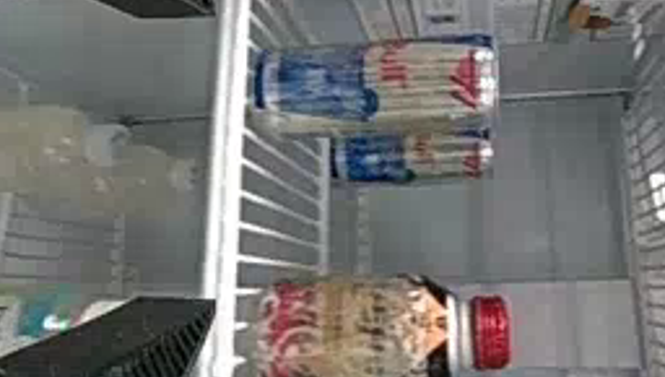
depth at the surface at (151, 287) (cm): 66.9
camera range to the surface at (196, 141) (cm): 66.5
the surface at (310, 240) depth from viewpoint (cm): 42.6
